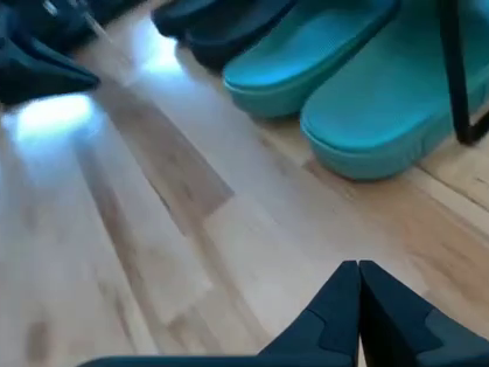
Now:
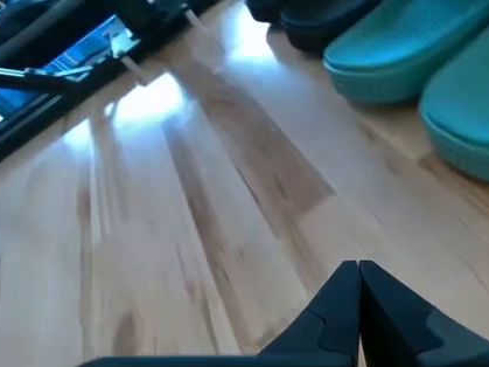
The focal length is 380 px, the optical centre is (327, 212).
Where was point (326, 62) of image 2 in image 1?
[225, 81]
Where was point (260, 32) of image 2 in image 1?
[169, 47]
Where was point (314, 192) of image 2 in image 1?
[217, 194]
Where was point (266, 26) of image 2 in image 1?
[174, 42]
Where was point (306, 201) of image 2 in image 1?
[210, 203]
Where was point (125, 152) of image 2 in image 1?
[29, 163]
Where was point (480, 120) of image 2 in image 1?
[344, 131]
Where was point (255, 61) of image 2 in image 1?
[163, 75]
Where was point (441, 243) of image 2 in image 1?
[319, 230]
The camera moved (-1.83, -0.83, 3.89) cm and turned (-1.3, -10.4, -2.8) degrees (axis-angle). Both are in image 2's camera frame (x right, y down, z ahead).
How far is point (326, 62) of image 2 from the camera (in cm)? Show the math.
Match in image 1: (225, 81)
Lens distortion: small
Corrected for the turn = (225, 81) rotated by (1.3, 10.4, 2.8) degrees = (302, 72)
Disparity in x = 302 − 326 = -24 px
Pixels from centre = 302 − 327 = -25 px
Depth = (focal length × move right − pixels from centre × move ahead) / disparity = (380 × (-1.83) − (-25) × 3.89) / (-24) = (-695.4 − (-97.25)) / (-24) = -598.15 / (-24) = 24.9 cm
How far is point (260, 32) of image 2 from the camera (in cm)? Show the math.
Match in image 1: (169, 47)
Lens distortion: small
Corrected for the turn = (169, 47) rotated by (1.3, 10.4, 2.8) degrees = (252, 40)
Disparity in x = 252 − 260 = -8 px, too small to triangulate
Depth ≈ 40.7 cm
